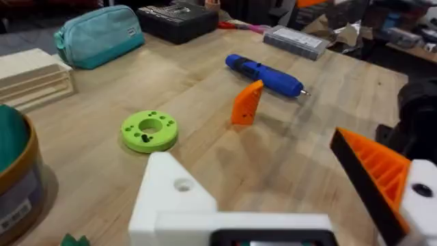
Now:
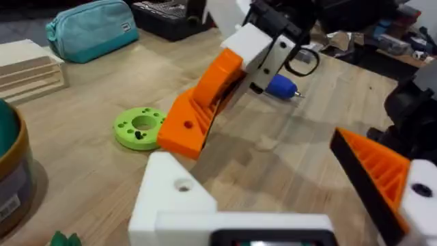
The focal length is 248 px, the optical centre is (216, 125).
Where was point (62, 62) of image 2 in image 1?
[70, 69]
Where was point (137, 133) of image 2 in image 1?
[144, 136]
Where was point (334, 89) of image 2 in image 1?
[342, 86]
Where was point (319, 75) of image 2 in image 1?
[327, 72]
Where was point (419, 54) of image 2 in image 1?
[431, 46]
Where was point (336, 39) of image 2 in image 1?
[343, 34]
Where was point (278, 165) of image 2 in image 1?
[284, 165]
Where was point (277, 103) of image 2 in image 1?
[283, 102]
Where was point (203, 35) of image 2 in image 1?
[207, 37]
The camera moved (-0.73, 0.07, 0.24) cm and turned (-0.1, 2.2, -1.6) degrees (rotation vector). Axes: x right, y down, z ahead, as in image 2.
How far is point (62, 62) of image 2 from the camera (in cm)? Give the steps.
Match in image 1: (70, 69)
Lens distortion: small
With the camera's turn undone = (70, 69) rotated by (0.1, -2.2, 1.6) degrees = (58, 63)
Disparity in x = 58 - 62 = -4 px, too small to triangulate
Estimated depth: about 43.0 cm
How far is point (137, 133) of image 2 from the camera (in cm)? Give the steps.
Match in image 1: (144, 136)
Lens distortion: small
With the camera's turn undone = (144, 136) rotated by (0.1, -2.2, 1.6) degrees = (133, 134)
Disparity in x = 133 - 137 = -4 px, too small to triangulate
Estimated depth: about 36.1 cm
